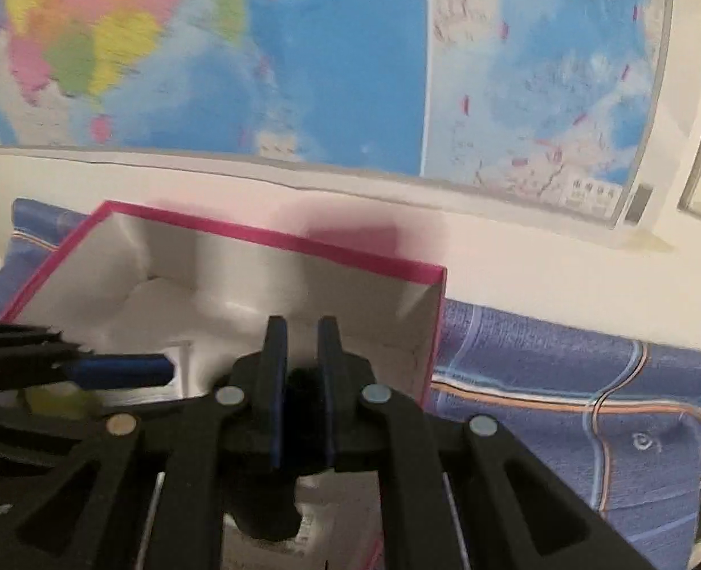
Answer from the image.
<question>Tell me the distance from the camera to the spot at (554, 59). Answer in a sentence.</question>
<answer>The camera sees the spot at (554, 59) at a depth of 0.108 meters.</answer>
<question>distance camera the spot at (585, 260)
Answer in a sentence.</question>
<answer>Looking through the camera, the spot at (585, 260) is about 0.187 meters away.</answer>
<question>Of the spot at (146, 188) and the spot at (374, 445), which sits deeper in the scene? Answer in a sentence.</question>
<answer>Between the spot at (146, 188) and the spot at (374, 445), the one lying at greater depth is the spot at (146, 188).</answer>
<question>What's the spatial distance between the spot at (146, 188) and the spot at (554, 59)? Answer in a sentence.</question>
<answer>The distance separating the spot at (146, 188) and the spot at (554, 59) is roughly 0.318 meters.</answer>
<question>Give me the range from the camera to the spot at (427, 27). Answer in a sentence.</question>
<answer>The estimated depth of the spot at (427, 27) from the camera is 0.117 meters.</answer>
<question>Roughly how far is the spot at (216, 313) from the spot at (427, 27) in the actual scene? Answer in a sentence.</question>
<answer>Taking depth into account, the spot at (216, 313) and the spot at (427, 27) are 0.284 meters apart.</answer>
<question>How much distance separates the camera from the spot at (420, 271)? Answer in a sentence.</question>
<answer>The spot at (420, 271) has a depth from the camera of 0.208 meters.</answer>
<question>Can you tell if the spot at (216, 313) is more than 0.1 meters away from the camera? (Y/N)</question>
<answer>Y</answer>
